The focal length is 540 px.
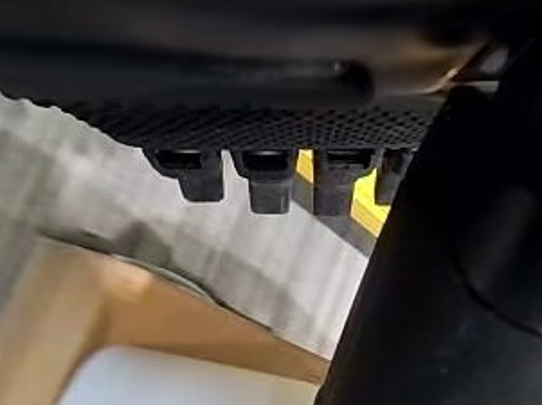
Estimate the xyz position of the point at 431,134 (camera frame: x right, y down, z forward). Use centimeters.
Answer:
(2.1, -0.9, 7.2)

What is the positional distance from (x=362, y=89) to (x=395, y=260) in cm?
2.4

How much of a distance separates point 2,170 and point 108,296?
18.1cm

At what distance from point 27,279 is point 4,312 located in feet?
0.120

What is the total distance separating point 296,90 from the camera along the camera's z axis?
6.7 centimetres

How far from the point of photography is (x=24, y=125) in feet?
1.806

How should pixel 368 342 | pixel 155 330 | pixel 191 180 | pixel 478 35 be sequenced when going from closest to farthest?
pixel 478 35
pixel 368 342
pixel 191 180
pixel 155 330

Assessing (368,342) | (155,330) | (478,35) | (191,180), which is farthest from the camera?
(155,330)

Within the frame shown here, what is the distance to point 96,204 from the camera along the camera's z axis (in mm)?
600

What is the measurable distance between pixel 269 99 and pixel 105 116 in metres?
0.035

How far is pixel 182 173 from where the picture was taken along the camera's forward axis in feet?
0.462

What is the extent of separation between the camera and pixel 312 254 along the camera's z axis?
2.728 ft

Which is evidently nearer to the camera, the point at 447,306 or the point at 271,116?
the point at 447,306

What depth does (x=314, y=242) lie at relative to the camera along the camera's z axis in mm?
834

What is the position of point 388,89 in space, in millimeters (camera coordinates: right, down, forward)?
(15, -14, 68)

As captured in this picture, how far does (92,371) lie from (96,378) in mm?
12

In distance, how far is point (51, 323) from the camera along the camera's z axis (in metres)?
0.488

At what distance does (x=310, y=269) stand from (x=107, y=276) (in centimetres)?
42.0

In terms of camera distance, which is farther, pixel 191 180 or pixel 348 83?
pixel 191 180

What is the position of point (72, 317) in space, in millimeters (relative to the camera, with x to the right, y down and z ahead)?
(-167, 99, 468)

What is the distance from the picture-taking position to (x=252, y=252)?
0.747 m

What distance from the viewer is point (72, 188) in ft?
1.903
